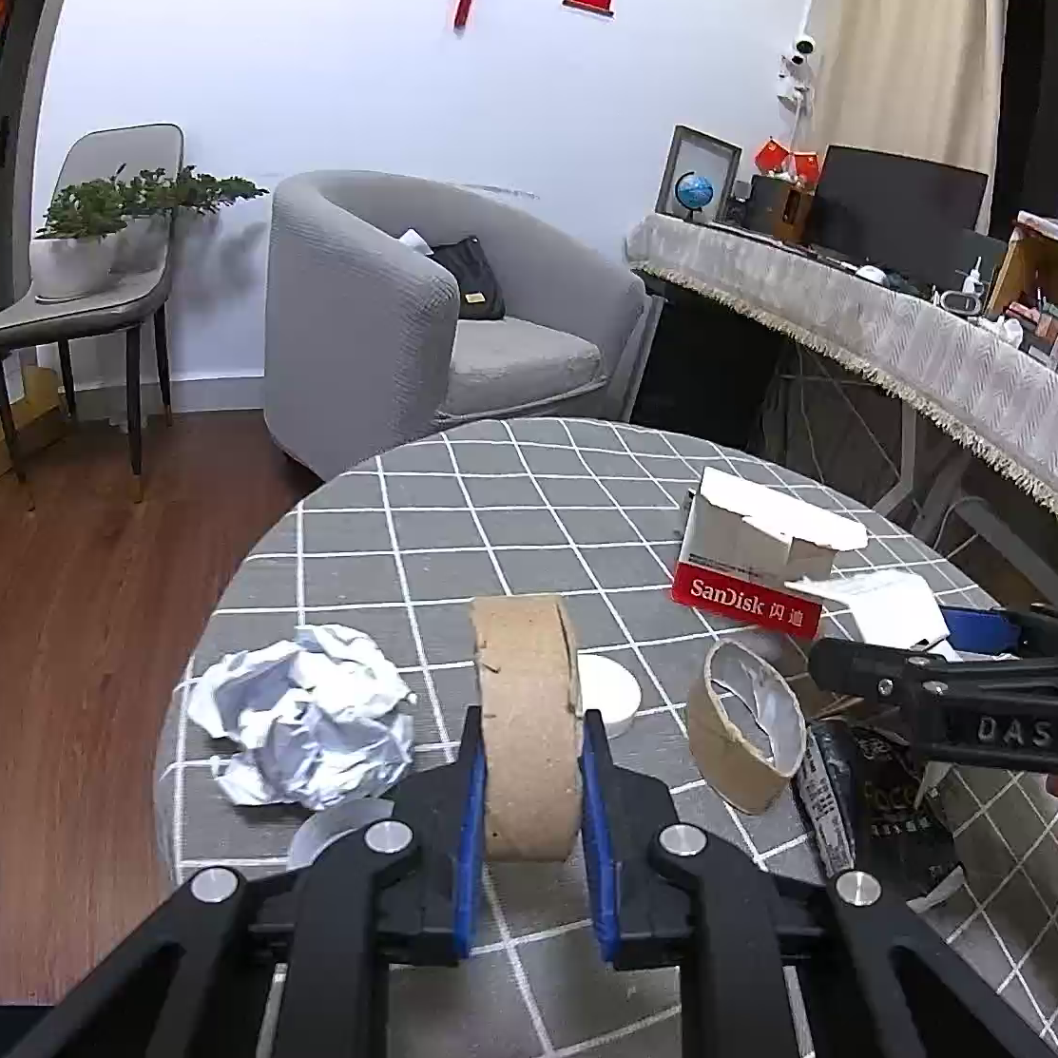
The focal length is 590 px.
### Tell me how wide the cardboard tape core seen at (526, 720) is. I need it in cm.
1.7 cm

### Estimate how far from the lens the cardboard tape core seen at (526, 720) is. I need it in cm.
9.8 cm

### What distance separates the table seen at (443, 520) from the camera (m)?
0.266 m

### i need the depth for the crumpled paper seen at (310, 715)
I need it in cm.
12.2 cm

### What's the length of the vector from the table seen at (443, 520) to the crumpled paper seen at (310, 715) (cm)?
15.5 cm

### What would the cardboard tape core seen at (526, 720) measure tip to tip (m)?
0.053 m

